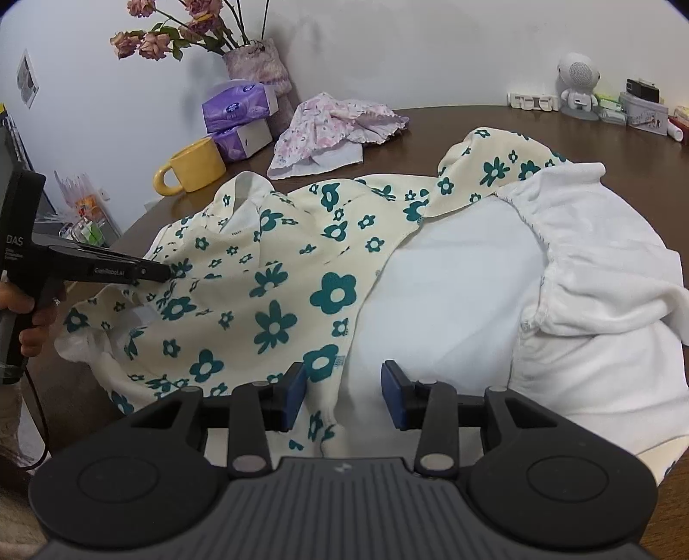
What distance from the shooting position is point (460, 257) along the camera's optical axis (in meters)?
0.221

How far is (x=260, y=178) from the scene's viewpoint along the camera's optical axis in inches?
14.72

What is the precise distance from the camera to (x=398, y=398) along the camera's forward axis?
0.098m

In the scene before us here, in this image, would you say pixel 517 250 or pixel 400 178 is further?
pixel 400 178

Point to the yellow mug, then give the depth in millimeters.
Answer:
(193, 166), 516 millimeters

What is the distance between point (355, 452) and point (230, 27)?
0.818 m

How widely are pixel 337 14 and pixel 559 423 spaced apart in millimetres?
783

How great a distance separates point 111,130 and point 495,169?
1.469 m

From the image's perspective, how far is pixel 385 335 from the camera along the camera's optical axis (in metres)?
0.181

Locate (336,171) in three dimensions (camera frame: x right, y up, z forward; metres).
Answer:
(-0.010, 0.159, 0.405)

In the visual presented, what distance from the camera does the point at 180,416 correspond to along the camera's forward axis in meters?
0.071

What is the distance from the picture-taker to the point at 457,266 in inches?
8.45

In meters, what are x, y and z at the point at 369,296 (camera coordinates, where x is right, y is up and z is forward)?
(0.016, -0.003, 0.212)

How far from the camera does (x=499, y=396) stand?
8.3cm

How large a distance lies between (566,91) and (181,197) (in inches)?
30.87

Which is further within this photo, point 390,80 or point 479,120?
point 390,80

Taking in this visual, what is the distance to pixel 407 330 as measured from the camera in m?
0.181

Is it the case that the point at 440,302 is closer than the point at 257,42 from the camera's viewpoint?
Yes
